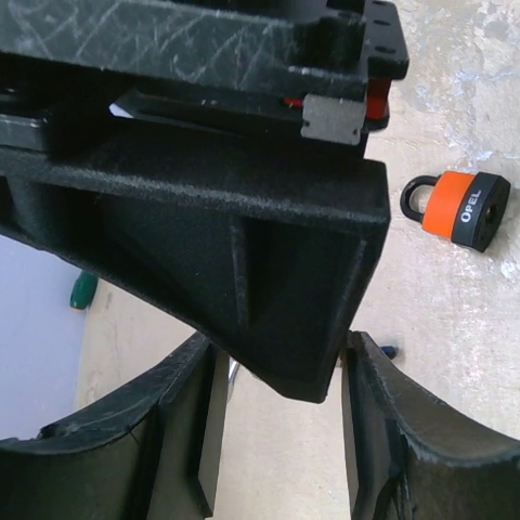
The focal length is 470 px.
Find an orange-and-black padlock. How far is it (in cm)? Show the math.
Pixel: (465, 208)
Opposite edges: (442, 237), (462, 173)
Size in pixels = sqrt((462 - 442)**2 + (237 - 173)**2) = 67 px
True size ~ 4.1 cm
Distance from the camera = focal length * true size / size in pixels = 470 * 4.1 / 67 = 28.8 cm
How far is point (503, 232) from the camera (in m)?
0.283
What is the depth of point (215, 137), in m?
0.081
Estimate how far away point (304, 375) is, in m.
0.122
